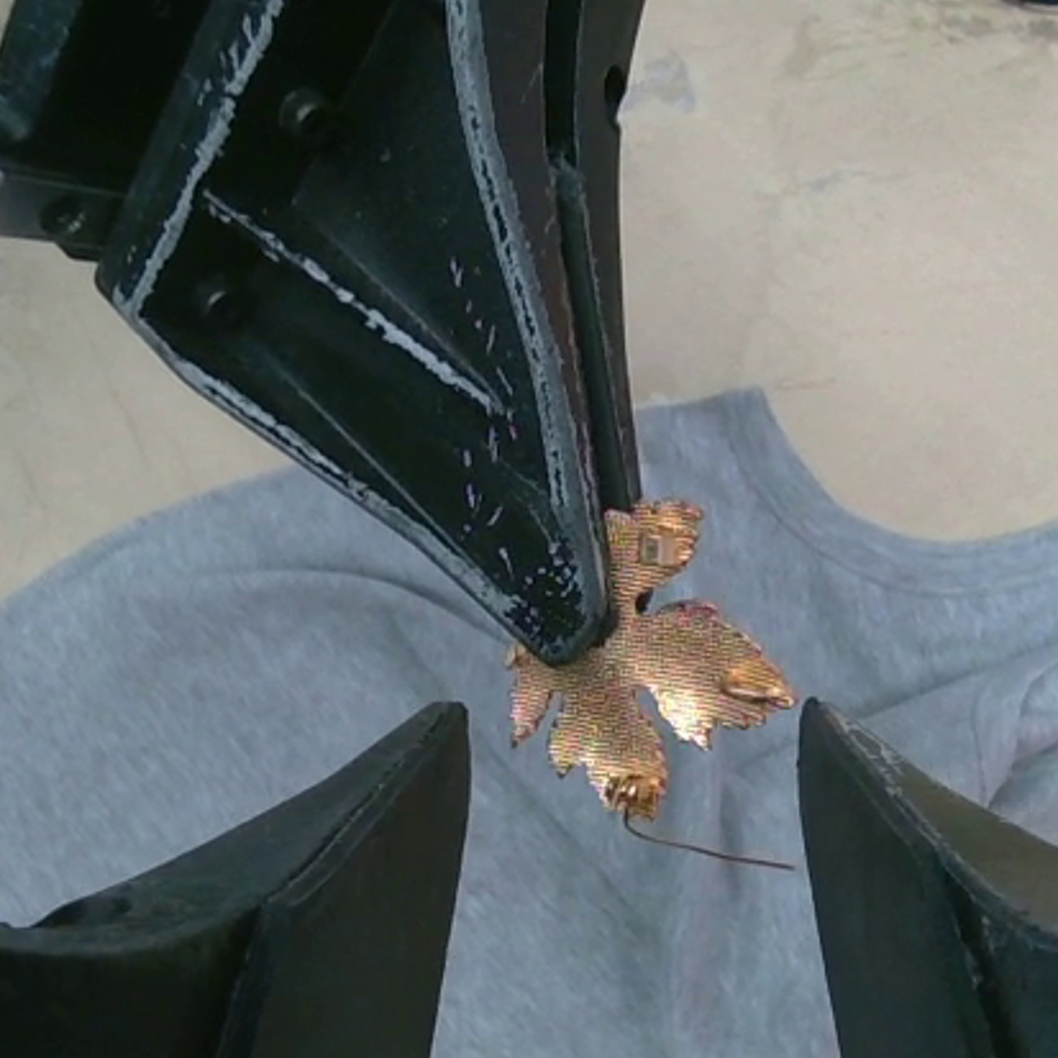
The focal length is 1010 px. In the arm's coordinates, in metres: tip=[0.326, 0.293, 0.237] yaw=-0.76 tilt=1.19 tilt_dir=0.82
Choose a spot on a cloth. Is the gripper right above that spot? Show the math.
Cloth: pixel (634, 1046)
Where the gripper would land: (630, 723)
Gap right in the picture ≈ -0.001 m
Gap up in the picture ≈ -0.067 m
Picture right, in the arm's axes = (cos(yaw), sin(yaw)) = (cos(-0.76), sin(-0.76)) = (0.725, -0.689)
Picture up, in the arm's axes = (-sin(yaw), cos(yaw)) = (0.689, 0.725)
Move = gap right · picture right + gap up · picture up = -0.001 · (0.725, -0.689) + (-0.067) · (0.689, 0.725) = (-0.047, -0.048) m
Goal = tip + move = (0.326, 0.293) + (-0.047, -0.048) = (0.279, 0.245) m
Length of the move = √((-0.047)² + (-0.048)²) = 0.067 m
Lined up (within 0.02 m)? 0.067 ≥ 0.02, so no
